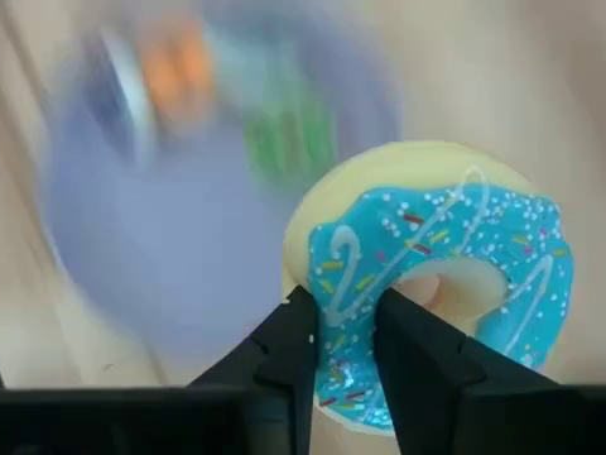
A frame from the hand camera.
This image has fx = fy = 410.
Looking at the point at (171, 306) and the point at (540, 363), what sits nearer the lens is the point at (540, 363).
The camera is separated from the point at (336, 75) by 21.2 cm.
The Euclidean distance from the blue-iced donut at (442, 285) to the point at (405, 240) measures 2.3 cm.
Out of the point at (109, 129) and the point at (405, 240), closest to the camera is the point at (405, 240).
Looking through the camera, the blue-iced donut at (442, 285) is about 10.8 cm away.
